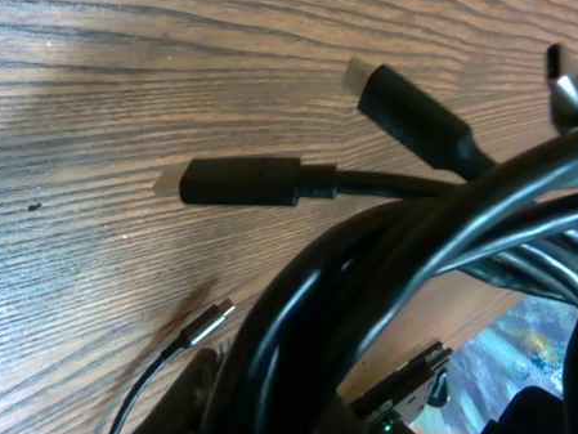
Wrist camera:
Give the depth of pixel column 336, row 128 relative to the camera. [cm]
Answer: around 22.8 centimeters
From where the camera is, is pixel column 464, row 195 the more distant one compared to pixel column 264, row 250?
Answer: nope
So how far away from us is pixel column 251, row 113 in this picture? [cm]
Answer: around 18.6 centimeters
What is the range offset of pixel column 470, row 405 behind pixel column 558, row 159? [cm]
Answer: around 92.4 centimeters
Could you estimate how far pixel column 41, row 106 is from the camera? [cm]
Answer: around 12.8 centimeters
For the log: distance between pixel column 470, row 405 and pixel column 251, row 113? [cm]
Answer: around 104.1 centimeters
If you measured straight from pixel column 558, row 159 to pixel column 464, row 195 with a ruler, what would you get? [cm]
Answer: around 1.6 centimeters
